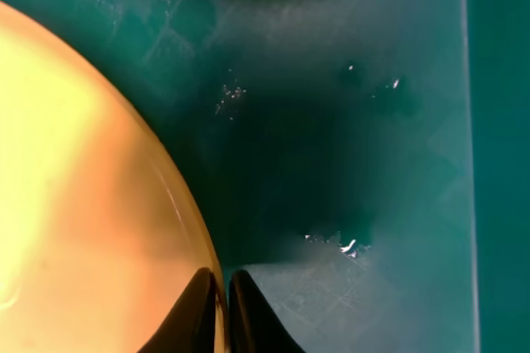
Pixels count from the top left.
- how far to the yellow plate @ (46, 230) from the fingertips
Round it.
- 5 cm
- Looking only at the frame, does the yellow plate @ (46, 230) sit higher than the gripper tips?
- yes
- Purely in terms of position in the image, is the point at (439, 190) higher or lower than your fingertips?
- higher
